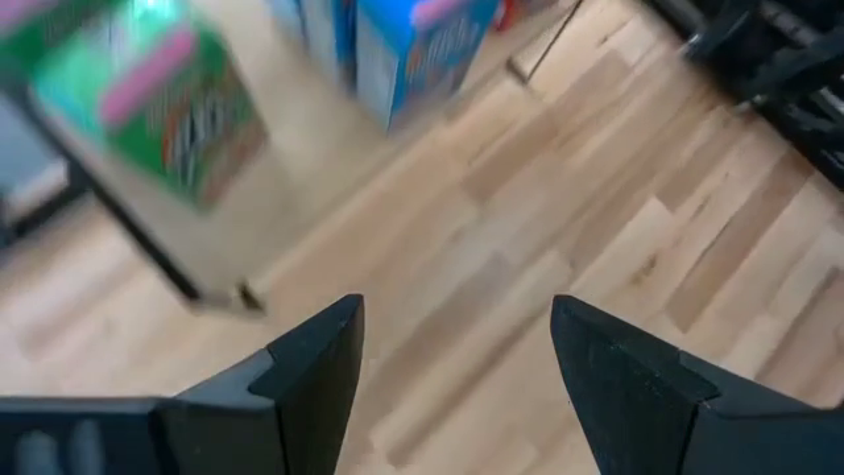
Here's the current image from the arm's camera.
| horizontal and vertical end effector correction for the green cereal box near (40, 21) | left: 183 millimeters, then up: 83 millimeters |
| horizontal and vertical end effector correction for the blue cereal box near (330, 25) | left: 68 millimeters, then up: 90 millimeters |
| the blue cereal box near (330, 25) ahead of fingertips along the tool axis | 187 millimeters |
| axial distance tip to the green cereal box near (40, 21) | 115 millimeters |
